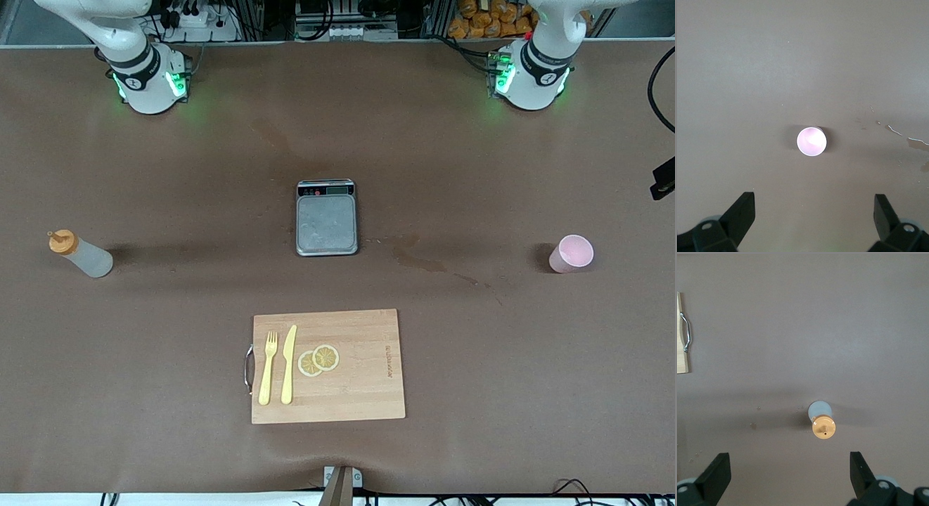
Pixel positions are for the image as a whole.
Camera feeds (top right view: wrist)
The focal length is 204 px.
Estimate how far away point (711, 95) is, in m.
0.597
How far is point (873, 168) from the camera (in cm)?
62.7
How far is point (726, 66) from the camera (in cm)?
58.0
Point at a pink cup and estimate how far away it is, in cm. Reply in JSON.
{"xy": [811, 141], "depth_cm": 59.1}
